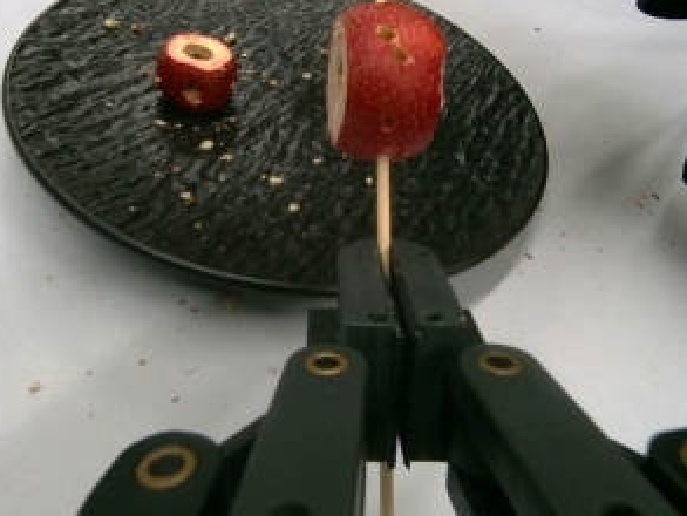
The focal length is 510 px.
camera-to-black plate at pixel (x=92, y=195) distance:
14.6 centimetres
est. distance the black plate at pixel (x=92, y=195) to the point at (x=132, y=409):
6.2 centimetres
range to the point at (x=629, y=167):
25.2 centimetres
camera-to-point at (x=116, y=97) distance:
18.7 centimetres
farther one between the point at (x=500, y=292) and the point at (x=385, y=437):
The point at (x=500, y=292)
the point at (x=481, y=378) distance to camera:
6.7 centimetres
